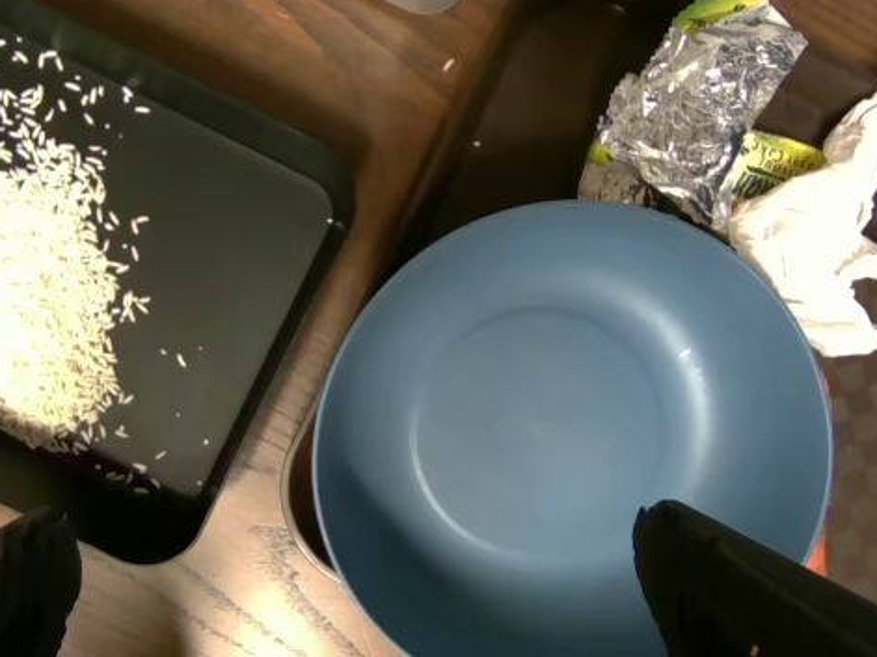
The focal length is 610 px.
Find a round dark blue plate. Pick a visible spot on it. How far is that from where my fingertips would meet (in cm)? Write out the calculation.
Where the fingertips would meet: pixel (347, 538), depth ≈ 9.5 cm
Round dark blue plate: pixel (570, 415), depth ≈ 27.8 cm
Forward = object depth - fingertip depth = 27.8 - 9.5 = 18.3 cm
Right of the fingertips ≈ 10.1 cm
Down from the fingertips ≈ 0.9 cm
Total distance = √(forward² + right² + down²) = √(18.3² + 10.1² + 0.9²) = 20.9 cm
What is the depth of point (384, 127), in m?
0.27
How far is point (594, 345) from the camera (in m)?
0.28
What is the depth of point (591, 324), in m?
0.27
